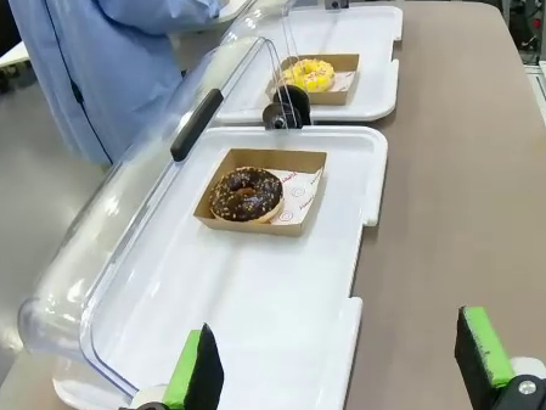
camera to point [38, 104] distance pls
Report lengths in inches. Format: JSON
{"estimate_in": 119.4}
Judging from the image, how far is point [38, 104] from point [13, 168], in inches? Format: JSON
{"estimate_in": 32.6}
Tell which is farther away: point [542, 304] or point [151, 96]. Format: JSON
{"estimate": "point [151, 96]"}
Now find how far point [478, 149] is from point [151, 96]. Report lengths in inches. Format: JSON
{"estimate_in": 26.5}
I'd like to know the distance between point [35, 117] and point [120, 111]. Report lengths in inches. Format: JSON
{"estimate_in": 98.1}
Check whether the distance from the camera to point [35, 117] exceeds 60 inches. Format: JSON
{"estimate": true}
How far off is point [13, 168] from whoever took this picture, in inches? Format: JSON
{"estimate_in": 96.3}
